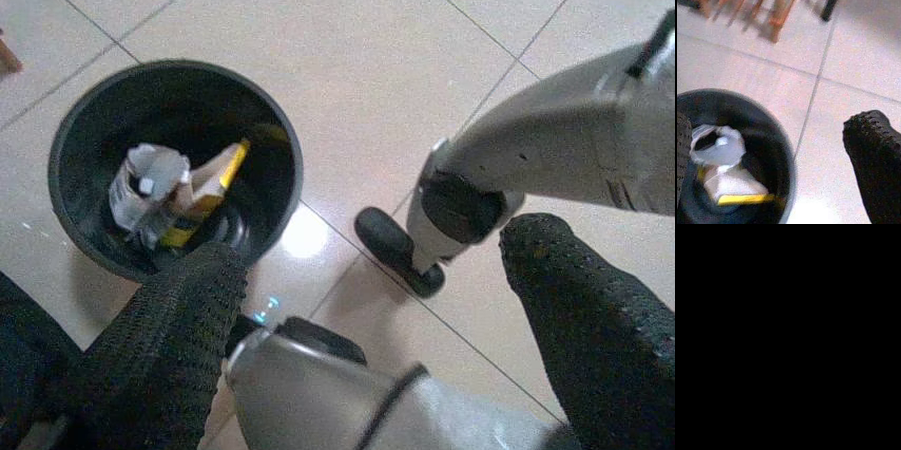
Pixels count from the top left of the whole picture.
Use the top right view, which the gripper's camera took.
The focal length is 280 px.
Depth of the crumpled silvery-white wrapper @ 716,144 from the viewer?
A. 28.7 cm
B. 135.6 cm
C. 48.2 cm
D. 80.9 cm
C
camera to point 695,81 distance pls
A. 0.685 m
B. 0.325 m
A
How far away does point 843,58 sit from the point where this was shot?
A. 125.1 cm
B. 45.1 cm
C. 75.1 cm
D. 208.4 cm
C
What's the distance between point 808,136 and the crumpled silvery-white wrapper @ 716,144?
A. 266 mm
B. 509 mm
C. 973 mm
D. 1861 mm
A
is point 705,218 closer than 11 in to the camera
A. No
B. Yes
A
